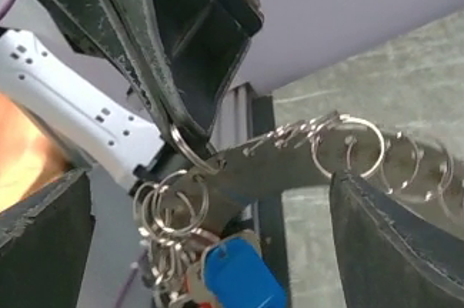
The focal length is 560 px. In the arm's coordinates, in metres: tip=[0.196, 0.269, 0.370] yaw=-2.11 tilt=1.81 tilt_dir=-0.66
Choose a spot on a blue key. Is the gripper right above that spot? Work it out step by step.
Blue key: pixel (239, 277)
Where the gripper would land: below the picture
Error right in the picture ≈ -0.013 m
Error up in the picture ≈ 0.005 m
Picture right, in the arm's axes = (cos(yaw), sin(yaw)) = (cos(-2.11), sin(-2.11)) = (-0.513, -0.858)
Picture up, in the arm's axes = (-sin(yaw), cos(yaw)) = (0.858, -0.513)
Move = error right × picture right + error up × picture up = -0.013 × (-0.513, -0.858) + 0.005 × (0.858, -0.513) = (0.011, 0.009) m
Target = tip + move = (0.196, 0.269) + (0.011, 0.009) = (0.207, 0.278) m
Length of the move = √(0.011² + 0.009²) = 0.014 m
Lined up (within 0.02 m)? 0.014 < 0.02, so yes
